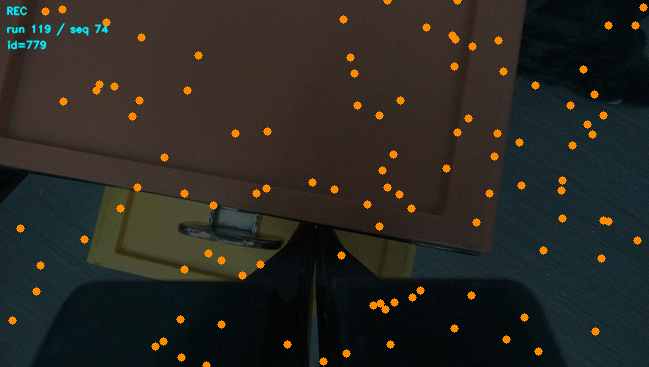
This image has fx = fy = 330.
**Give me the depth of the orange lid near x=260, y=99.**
9.8 cm

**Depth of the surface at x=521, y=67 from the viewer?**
30.9 cm

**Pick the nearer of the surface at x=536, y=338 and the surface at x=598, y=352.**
the surface at x=536, y=338

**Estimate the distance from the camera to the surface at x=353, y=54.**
9.7 cm

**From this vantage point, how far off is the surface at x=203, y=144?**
9.7 cm

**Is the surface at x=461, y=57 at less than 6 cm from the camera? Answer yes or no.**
no

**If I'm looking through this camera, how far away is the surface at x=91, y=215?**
31.9 cm

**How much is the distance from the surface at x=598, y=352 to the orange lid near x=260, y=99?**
37.9 cm

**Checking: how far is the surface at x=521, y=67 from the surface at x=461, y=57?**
27.1 cm

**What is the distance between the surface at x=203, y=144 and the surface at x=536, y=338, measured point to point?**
9.0 cm

